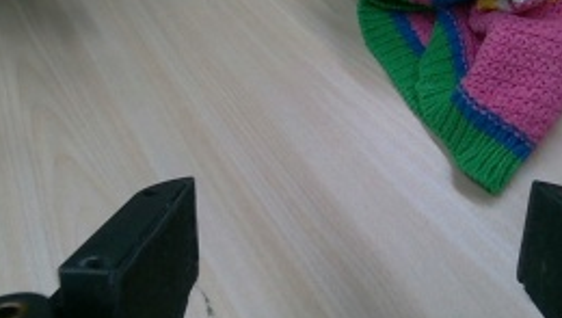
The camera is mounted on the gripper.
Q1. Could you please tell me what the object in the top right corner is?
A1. A colourful knitted item

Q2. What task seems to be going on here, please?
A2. Possibly reaching for a knitted item

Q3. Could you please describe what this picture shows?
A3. A colourful knitted item in pink, green and blue lies on a pale wood-grain surface, with the dark jaws of a gripper at the lower edges of the view.

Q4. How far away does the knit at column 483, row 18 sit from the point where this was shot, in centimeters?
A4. 19.2

